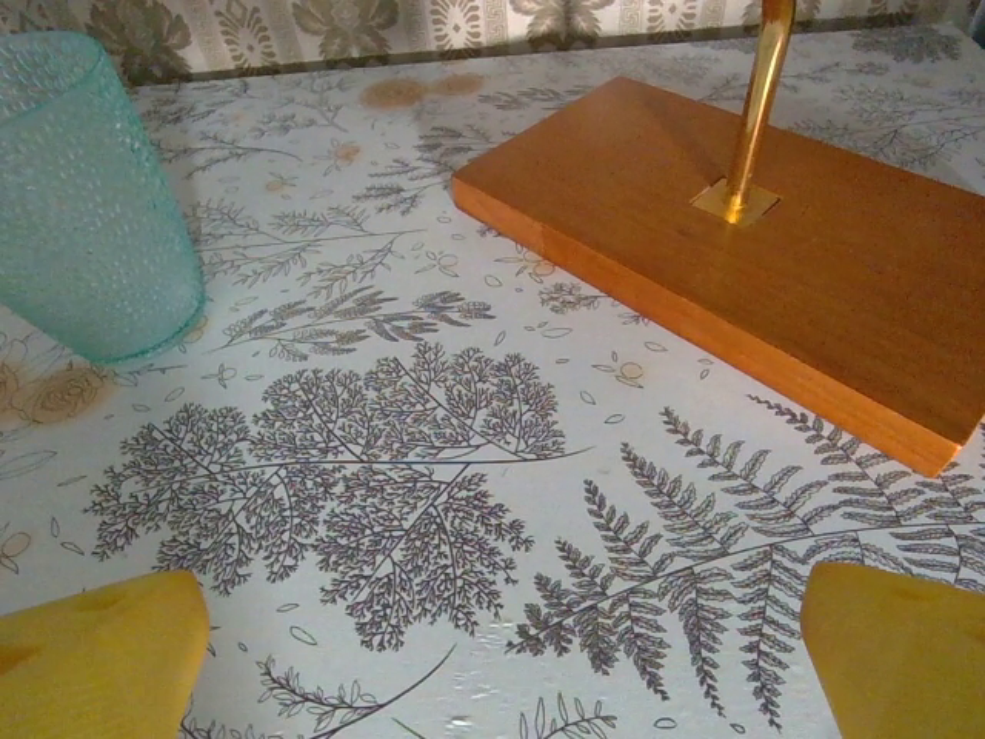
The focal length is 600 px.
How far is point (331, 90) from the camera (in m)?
0.370
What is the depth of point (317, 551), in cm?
17.7
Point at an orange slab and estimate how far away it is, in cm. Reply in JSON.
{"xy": [739, 262], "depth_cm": 21.6}
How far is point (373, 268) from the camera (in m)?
0.257
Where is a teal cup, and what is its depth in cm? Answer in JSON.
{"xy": [86, 200], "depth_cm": 18.1}
